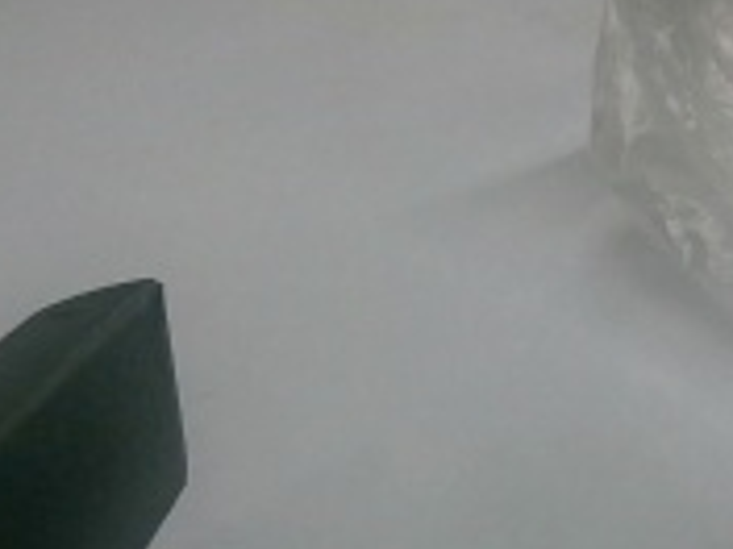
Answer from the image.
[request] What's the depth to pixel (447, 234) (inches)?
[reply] 8.6 in
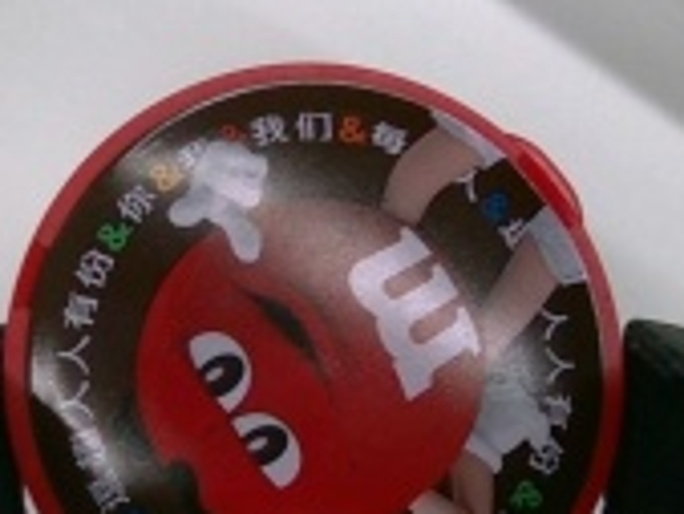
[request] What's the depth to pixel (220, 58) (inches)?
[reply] 6.9 in
